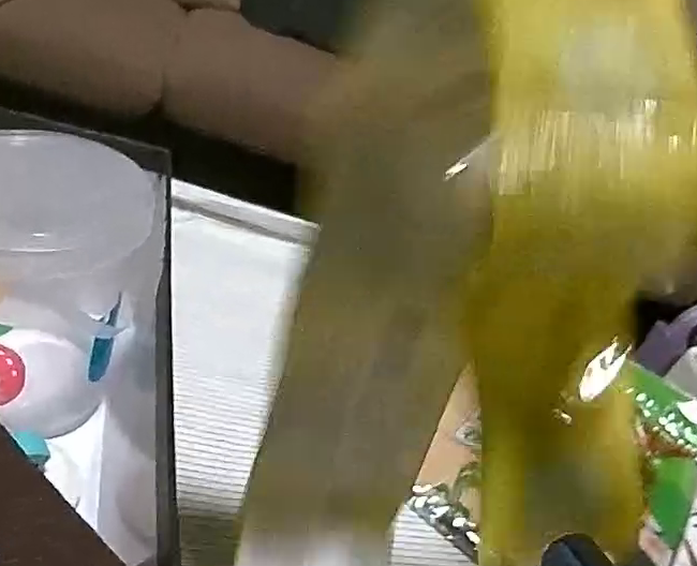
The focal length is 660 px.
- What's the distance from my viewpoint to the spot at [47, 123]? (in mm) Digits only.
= 313
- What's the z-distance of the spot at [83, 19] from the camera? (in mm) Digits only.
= 929
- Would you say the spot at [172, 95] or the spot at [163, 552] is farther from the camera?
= spot at [172, 95]
